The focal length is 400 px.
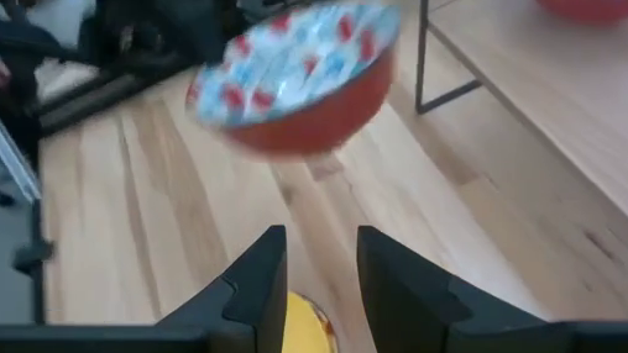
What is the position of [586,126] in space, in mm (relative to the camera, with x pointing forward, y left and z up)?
(302, -195, 36)

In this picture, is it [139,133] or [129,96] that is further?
[129,96]

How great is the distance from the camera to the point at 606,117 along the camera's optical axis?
303 millimetres

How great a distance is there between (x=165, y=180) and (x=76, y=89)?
26.1cm

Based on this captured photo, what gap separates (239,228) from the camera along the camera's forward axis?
47.4 cm

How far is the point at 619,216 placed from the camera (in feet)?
0.900

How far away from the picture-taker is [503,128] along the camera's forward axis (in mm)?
479

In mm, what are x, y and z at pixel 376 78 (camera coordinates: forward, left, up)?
(185, -28, 45)

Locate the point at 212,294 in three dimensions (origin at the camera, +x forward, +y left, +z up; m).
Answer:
(0.067, 0.017, -0.020)

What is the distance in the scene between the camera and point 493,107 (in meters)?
0.494

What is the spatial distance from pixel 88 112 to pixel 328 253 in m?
0.453

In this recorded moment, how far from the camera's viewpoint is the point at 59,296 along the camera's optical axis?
470mm

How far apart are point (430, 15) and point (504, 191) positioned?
7.89 inches

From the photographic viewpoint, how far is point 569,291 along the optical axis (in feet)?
1.265

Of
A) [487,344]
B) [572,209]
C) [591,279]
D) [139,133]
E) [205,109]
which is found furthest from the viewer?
[139,133]

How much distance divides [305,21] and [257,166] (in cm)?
28.7

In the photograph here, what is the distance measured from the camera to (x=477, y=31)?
36.3cm

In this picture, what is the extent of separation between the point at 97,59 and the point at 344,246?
0.978 ft

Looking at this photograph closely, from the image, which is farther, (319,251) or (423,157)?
(423,157)

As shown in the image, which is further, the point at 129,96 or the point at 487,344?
the point at 129,96

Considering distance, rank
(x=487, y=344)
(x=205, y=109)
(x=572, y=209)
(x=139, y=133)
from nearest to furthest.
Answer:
(x=487, y=344) → (x=205, y=109) → (x=572, y=209) → (x=139, y=133)

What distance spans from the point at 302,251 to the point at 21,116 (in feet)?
1.596

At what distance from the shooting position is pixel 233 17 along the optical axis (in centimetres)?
60.4
